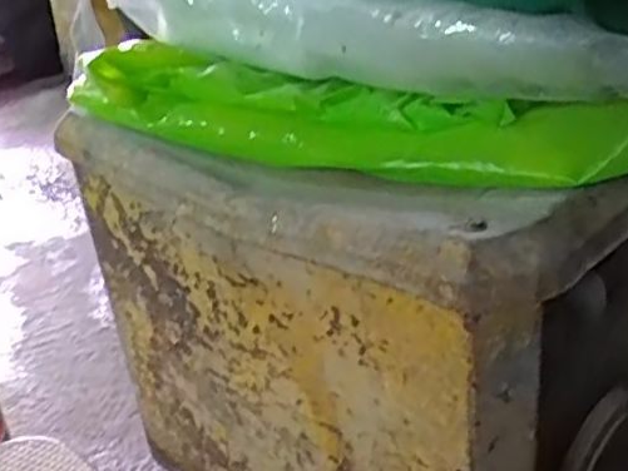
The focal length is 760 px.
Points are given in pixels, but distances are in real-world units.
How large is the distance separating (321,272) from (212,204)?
117 millimetres

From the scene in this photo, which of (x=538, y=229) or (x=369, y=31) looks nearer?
(x=538, y=229)

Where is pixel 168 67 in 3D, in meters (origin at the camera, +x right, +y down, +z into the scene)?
(-0.136, -0.158, 0.723)

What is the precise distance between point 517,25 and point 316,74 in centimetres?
23.6

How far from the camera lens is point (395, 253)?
0.52 metres

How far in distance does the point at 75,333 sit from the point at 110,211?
0.65 meters

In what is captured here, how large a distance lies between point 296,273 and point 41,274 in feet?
3.57

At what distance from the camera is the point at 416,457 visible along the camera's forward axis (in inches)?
23.50

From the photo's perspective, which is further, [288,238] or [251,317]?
[251,317]

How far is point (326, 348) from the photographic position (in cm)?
63.4

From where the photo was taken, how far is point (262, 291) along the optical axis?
0.66 m

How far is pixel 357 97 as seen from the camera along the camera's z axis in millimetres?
655

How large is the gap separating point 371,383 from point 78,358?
83.5 centimetres

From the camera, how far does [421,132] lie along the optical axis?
59.0 centimetres

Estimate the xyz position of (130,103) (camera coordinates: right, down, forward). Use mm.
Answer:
(-174, -126, 736)

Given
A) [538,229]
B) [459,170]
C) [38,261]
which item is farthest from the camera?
[38,261]

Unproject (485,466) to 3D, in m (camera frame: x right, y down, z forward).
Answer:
(0.125, 0.169, 0.552)

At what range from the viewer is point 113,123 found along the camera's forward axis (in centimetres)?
75.1

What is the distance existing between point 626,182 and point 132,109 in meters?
0.46

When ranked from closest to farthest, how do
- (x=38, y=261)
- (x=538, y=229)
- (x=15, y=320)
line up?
(x=538, y=229) → (x=15, y=320) → (x=38, y=261)

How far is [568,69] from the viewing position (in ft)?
1.61

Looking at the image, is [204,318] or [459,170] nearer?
[459,170]

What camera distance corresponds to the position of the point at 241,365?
2.418 ft
